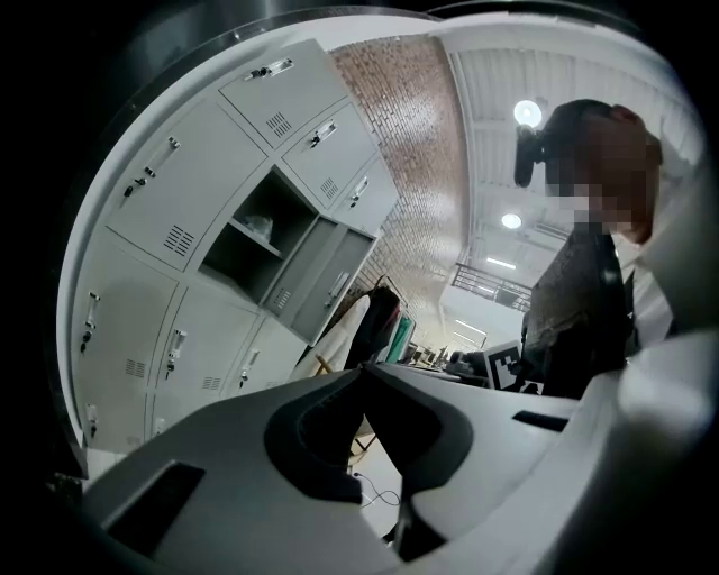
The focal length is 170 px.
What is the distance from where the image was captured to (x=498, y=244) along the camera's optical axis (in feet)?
15.033

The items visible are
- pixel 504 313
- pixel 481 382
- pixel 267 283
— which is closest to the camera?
pixel 481 382

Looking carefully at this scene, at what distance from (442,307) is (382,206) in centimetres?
459.4

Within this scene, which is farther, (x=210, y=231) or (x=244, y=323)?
(x=244, y=323)

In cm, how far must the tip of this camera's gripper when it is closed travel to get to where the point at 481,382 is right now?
14.5

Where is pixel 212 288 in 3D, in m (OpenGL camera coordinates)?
(-0.465, -0.003, -0.431)

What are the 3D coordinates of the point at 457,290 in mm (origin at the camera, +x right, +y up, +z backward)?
(2842, -99, -4626)

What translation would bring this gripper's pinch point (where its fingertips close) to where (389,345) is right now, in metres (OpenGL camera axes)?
(0.256, -0.507, -1.453)

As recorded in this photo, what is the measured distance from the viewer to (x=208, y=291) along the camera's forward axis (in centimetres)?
41.8

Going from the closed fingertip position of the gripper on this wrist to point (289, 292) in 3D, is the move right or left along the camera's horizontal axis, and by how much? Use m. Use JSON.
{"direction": "left", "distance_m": 0.267}

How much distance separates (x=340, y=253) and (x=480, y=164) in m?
4.950

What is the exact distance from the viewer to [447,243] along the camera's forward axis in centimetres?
352.9

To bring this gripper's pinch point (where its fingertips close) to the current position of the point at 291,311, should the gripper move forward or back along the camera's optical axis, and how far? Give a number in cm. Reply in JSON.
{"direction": "forward", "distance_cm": 44.0}

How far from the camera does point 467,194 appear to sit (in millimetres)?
3860

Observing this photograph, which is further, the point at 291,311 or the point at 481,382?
the point at 291,311

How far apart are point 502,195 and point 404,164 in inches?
154.45

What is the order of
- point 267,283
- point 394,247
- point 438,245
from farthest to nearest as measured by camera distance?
point 438,245 → point 394,247 → point 267,283

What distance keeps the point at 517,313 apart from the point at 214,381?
230.20 inches

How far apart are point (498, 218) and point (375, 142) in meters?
5.344

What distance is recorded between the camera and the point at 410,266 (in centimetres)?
241.4

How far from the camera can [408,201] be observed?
1808 millimetres

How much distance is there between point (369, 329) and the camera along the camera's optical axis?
134.8cm

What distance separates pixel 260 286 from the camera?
0.628 m

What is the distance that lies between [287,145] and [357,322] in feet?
3.852

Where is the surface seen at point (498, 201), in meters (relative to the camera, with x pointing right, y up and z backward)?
(3.736, 2.344, -3.607)

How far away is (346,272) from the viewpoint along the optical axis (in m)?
0.567

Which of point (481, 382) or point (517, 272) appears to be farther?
point (517, 272)
